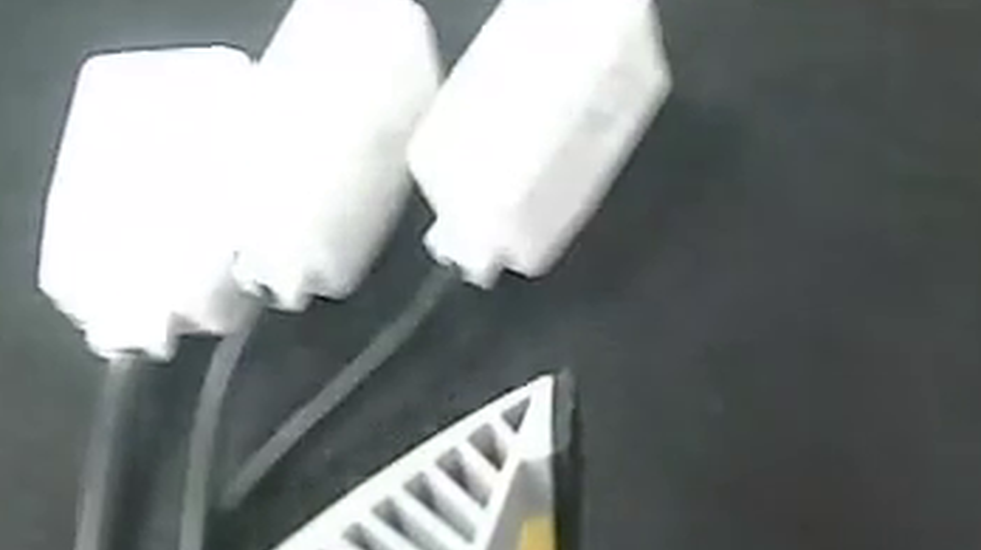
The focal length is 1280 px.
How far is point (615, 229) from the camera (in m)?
0.24
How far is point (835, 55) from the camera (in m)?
0.26
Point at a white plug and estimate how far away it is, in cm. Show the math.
Location: (545, 105)
Endpoints: (458, 67), (616, 172)
Size in the image = sqrt((616 - 458)**2 + (172 - 67)**2) = 190 px
Actual size ~ 3.3 cm
Distance from the camera = focal length * actual size / size in the image = 1280 * 3.3 / 190 = 22.2 cm
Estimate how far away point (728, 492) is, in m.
0.21
